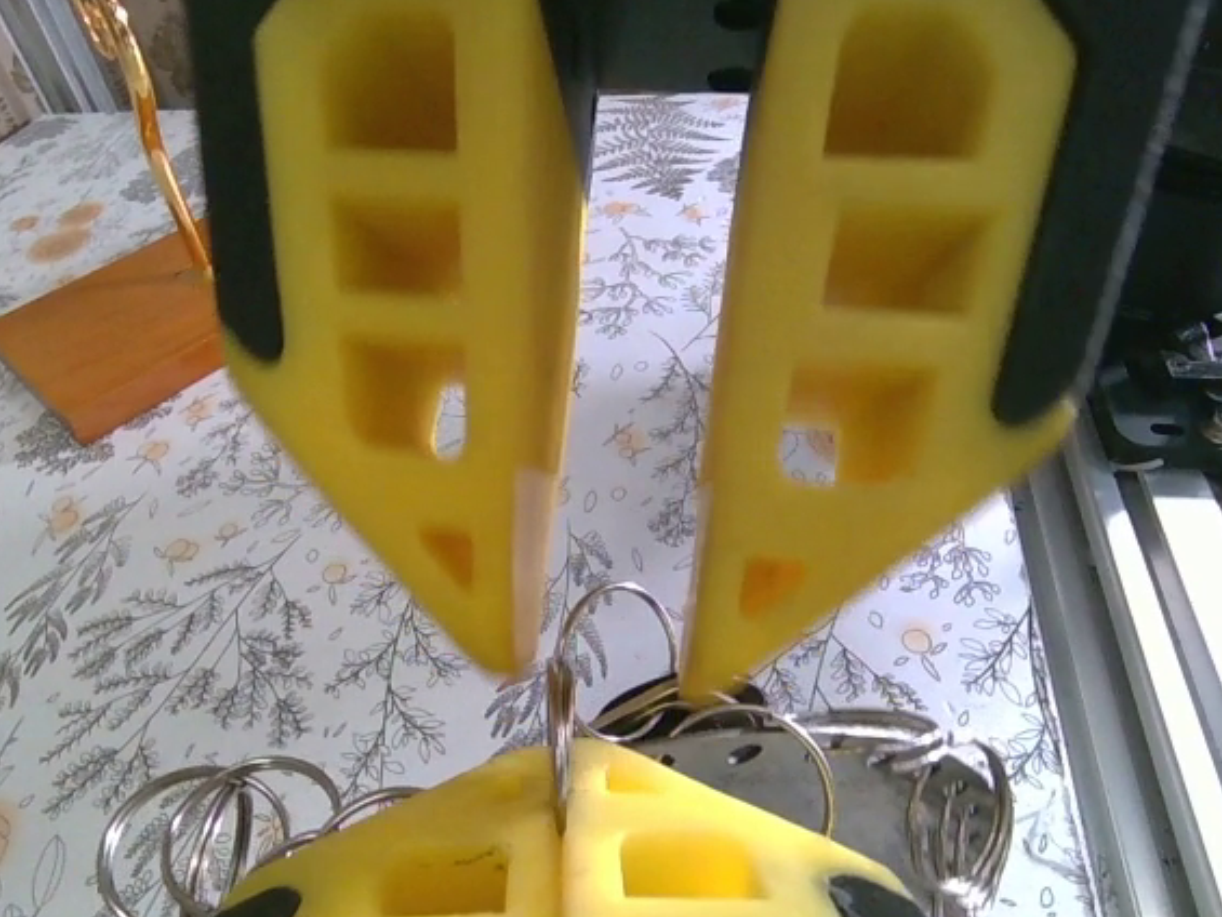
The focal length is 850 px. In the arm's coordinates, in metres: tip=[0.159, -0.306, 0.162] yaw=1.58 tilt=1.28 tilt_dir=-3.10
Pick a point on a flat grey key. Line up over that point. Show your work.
Flat grey key: pixel (844, 777)
Going straight down, the gripper lands at: (564, 787)
Offset right in the image ≈ 0.057 m
Offset up in the image ≈ 0.056 m
Image right, in the arm's axes = (cos(yaw), sin(yaw)) = (cos(1.58), sin(1.58)) = (-0.009, 1.000)
Image up, in the arm's axes = (-sin(yaw), cos(yaw)) = (-1.000, -0.009)
Move = offset right × image right + offset up × image up = 0.057 × (-0.009, 1.000) + 0.056 × (-1.000, -0.009) = (-0.057, 0.056) m
Target = tip + move = (0.159, -0.306) + (-0.057, 0.056) = (0.102, -0.250) m
Length of the move = √((-0.057)² + 0.056²) = 0.080 m
Lined up before the move (within 0.02 m)? 0.080 ≥ 0.02, so no
